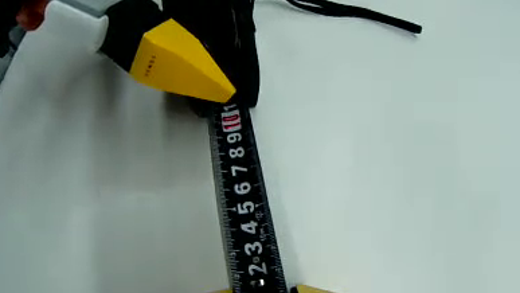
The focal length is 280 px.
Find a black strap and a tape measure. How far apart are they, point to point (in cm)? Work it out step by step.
Black strap: pixel (312, 4), depth ≈ 21.0 cm
Tape measure: pixel (255, 272), depth ≈ 11.1 cm
Difference across the image ≈ 17.8 cm
Depth difference = 21.0 - 11.1 = 9.9 cm
Straight-line distance = sqrt(difference across the image^2 + depth difference^2) = sqrt(17.8^2 + 9.9^2) = 20.4 cm
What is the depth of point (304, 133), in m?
0.159
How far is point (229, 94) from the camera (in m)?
0.129
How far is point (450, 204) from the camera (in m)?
0.135
